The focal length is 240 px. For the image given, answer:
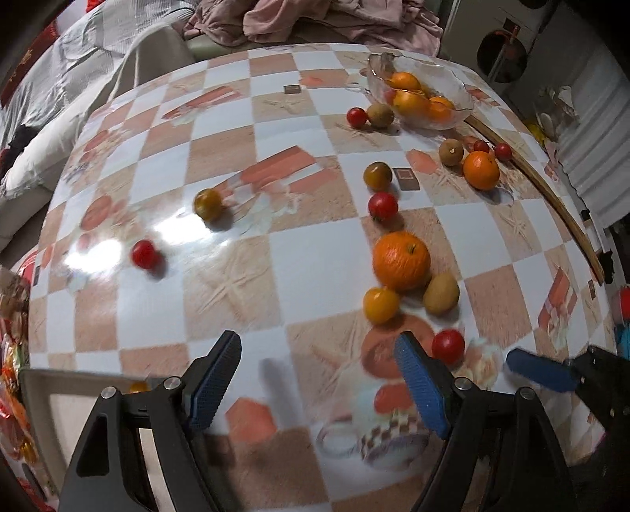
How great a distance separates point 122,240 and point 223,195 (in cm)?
10.1

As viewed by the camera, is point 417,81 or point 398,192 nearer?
point 398,192

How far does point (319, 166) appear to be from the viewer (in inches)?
7.34

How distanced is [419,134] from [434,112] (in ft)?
0.10

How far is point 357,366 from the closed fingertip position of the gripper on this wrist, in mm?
35

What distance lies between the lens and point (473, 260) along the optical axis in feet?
0.54

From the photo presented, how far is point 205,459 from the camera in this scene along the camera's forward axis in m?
0.11

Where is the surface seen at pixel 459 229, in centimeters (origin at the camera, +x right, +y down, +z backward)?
(11.7, -3.3, -17.4)

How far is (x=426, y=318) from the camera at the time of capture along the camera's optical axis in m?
0.15

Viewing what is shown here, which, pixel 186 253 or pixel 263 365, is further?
pixel 186 253

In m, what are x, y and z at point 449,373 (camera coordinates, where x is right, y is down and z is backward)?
(0.051, 0.041, -0.078)

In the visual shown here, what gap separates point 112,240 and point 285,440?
0.692 ft

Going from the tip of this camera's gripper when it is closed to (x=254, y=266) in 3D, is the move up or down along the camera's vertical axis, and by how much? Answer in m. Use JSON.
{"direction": "up", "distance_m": 0.036}

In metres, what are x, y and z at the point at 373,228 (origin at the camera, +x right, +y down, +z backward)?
(0.040, -0.029, -0.169)

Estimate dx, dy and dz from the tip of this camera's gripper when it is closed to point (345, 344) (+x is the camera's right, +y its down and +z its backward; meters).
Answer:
(0.017, 0.011, -0.012)

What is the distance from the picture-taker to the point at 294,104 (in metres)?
0.22

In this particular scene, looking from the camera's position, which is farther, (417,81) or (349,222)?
(417,81)

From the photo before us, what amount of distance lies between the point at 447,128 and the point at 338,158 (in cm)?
14.3

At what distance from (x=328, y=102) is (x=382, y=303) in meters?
0.22

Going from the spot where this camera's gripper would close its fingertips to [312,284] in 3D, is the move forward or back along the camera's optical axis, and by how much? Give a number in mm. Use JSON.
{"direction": "forward", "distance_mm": 23}

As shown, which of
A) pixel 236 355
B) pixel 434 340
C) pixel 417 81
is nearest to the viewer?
pixel 236 355

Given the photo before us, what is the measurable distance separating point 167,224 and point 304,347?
0.460ft

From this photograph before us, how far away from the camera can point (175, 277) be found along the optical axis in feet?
0.50

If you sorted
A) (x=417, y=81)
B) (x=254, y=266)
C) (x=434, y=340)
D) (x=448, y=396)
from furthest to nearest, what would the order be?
(x=417, y=81), (x=254, y=266), (x=434, y=340), (x=448, y=396)

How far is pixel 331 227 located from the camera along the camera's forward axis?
0.17 m

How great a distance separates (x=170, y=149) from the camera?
19.3cm

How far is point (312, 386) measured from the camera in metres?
0.13
